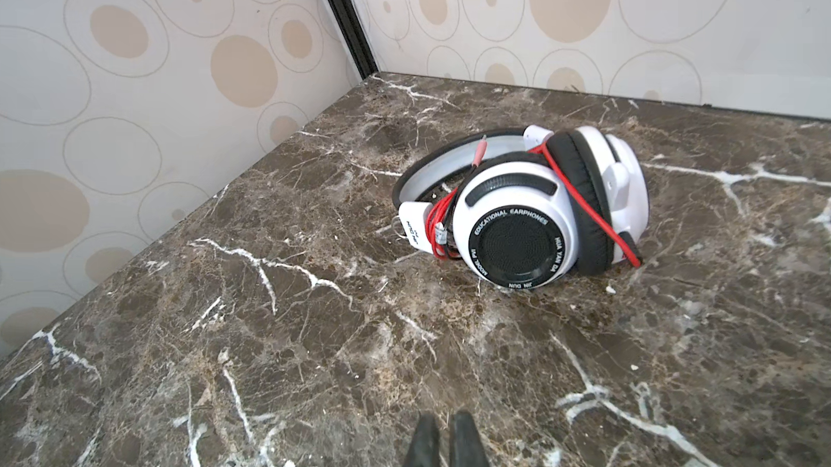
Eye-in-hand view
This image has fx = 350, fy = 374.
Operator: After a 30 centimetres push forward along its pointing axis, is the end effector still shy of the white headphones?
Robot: Nope
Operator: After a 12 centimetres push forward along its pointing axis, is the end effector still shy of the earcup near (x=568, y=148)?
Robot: Yep
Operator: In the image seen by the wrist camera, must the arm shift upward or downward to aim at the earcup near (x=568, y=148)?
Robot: Up
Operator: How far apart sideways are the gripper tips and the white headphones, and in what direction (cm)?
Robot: Right 6.7 centimetres
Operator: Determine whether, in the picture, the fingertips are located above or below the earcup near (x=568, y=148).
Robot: Below
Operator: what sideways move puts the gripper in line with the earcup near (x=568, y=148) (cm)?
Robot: Right 8.5 centimetres
